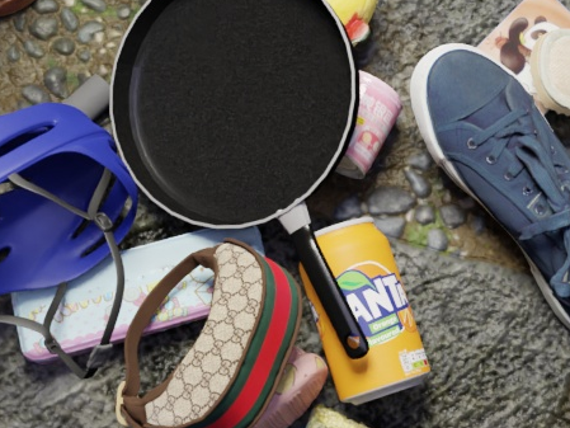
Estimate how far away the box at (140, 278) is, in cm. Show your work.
Opposite edges: (14, 314), (262, 241)
Physical size ≈ 21.7 cm
Size in pixels = √((262 − 14)² + (314 − 241)²) = 259 px
Focal length ≈ 1160 px
Distance from the camera = focal length × physical size ÷ size in pixels = 1160 × 21.7 ÷ 259 = 97.2 cm
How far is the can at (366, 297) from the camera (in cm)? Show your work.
Opposite edges: (333, 224), (388, 394)
Physical size ≈ 14.9 cm
Size in pixels = √((388 − 333)² + (394 − 224)²) = 179 px
Distance from the camera = focal length × physical size ÷ size in pixels = 1160 × 14.9 ÷ 179 = 96.6 cm
